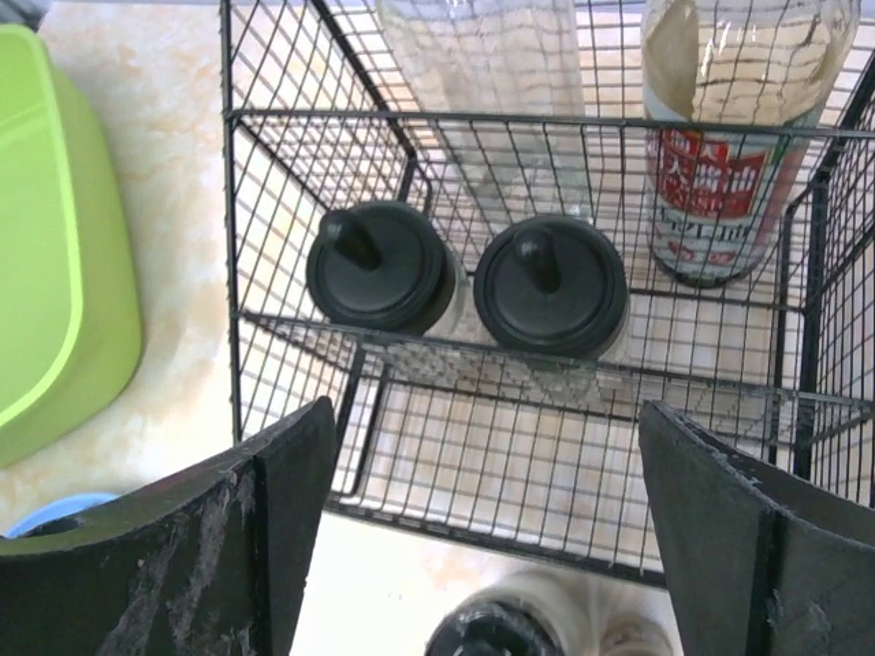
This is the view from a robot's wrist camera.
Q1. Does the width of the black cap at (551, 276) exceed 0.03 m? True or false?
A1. true

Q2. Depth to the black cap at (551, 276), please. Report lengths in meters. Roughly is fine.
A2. 0.23

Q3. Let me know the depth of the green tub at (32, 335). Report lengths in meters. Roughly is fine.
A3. 0.48

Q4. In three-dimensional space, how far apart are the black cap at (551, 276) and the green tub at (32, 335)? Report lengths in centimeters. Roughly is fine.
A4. 47

